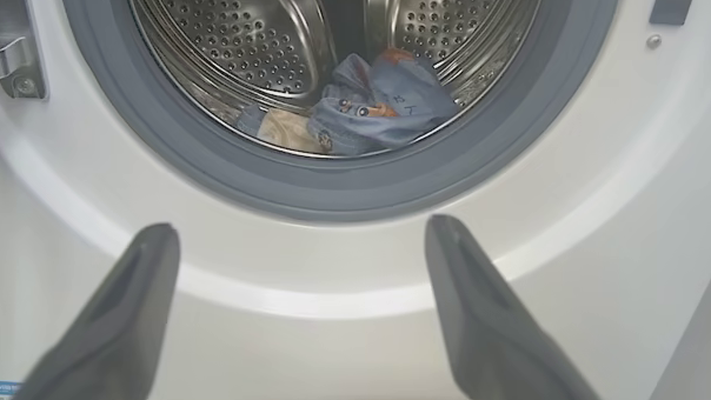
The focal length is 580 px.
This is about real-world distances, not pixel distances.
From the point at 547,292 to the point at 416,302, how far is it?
0.101 m

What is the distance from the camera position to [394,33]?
2.311 feet

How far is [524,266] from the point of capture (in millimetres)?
442

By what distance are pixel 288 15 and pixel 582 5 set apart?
1.391 ft

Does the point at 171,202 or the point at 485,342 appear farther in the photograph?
the point at 171,202

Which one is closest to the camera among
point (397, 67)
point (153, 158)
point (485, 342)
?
point (485, 342)

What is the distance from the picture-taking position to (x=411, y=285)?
46.2 centimetres

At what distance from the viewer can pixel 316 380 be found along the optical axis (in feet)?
1.610

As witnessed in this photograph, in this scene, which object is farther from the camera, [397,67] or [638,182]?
[397,67]

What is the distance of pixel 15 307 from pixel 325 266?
244 millimetres

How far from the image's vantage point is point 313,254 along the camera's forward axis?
1.459 ft

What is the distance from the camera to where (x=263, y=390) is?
494 millimetres

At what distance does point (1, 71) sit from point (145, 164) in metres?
0.108

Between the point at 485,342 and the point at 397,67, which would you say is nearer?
the point at 485,342

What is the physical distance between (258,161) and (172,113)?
8.0 cm

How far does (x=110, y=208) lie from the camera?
16.11 inches

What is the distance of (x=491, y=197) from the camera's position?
42.8 centimetres

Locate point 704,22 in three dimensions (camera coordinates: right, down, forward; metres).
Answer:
(0.218, -0.110, 0.360)

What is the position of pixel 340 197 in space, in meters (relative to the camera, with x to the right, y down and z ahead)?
(-0.010, -0.002, 0.421)

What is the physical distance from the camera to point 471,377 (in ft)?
0.271

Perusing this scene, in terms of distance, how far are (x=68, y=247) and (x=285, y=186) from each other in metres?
0.163

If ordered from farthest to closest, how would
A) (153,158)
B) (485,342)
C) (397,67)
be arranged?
(397,67), (153,158), (485,342)

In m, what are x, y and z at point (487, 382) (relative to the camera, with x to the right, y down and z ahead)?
(0.017, 0.024, 0.078)
